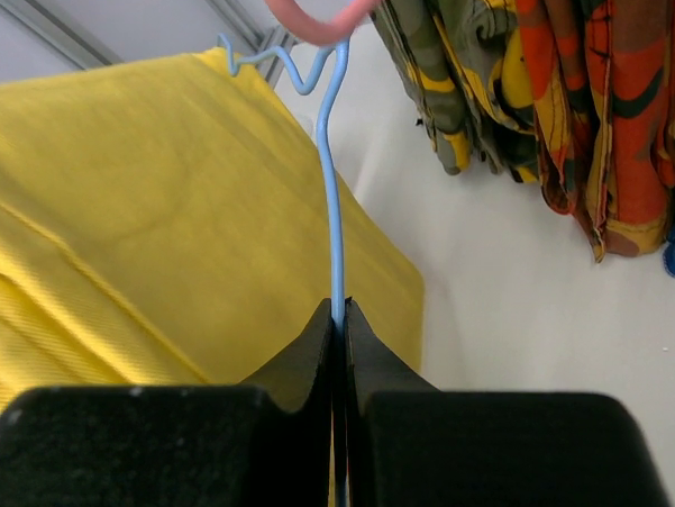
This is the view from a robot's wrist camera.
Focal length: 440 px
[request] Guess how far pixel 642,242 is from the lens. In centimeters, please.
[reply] Approx. 31.2 cm.
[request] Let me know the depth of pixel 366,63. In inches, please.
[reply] Approx. 26.1 in.
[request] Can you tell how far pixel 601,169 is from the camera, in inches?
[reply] Approx. 9.9 in.
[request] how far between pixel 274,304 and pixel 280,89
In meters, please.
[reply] Approx. 0.634 m.
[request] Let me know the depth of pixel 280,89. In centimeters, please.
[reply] Approx. 77.4 cm.
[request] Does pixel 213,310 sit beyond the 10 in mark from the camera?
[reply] No.
